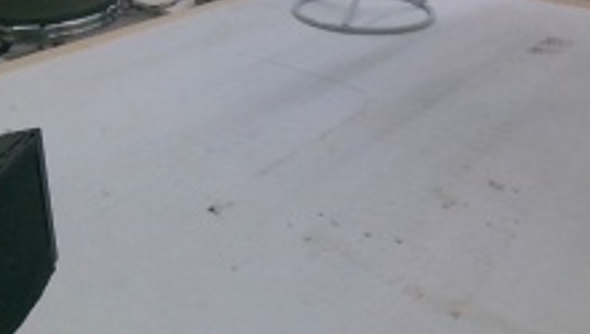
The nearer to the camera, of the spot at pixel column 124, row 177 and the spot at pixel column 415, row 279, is the spot at pixel column 415, row 279.
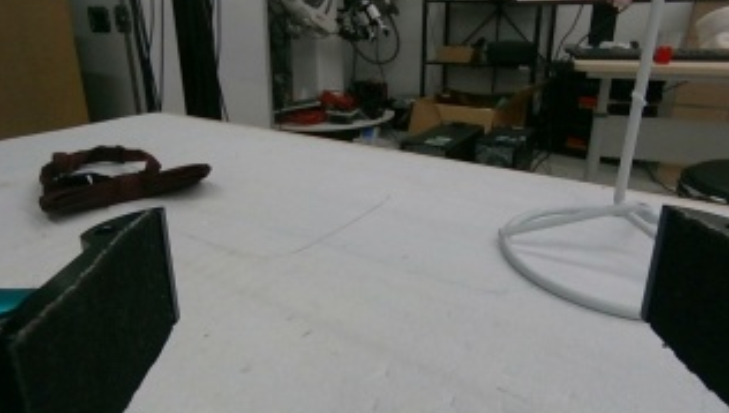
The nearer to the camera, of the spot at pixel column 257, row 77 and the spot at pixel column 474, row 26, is the spot at pixel column 257, row 77.
